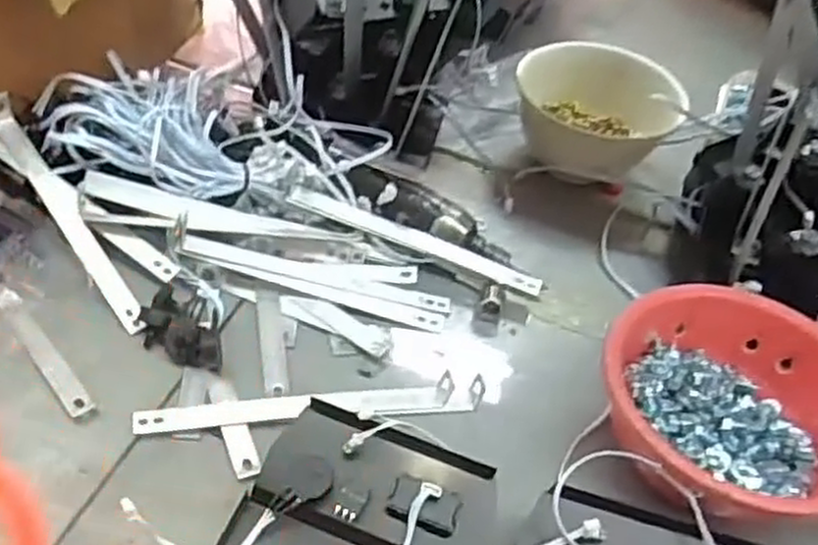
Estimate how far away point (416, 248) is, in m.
0.623
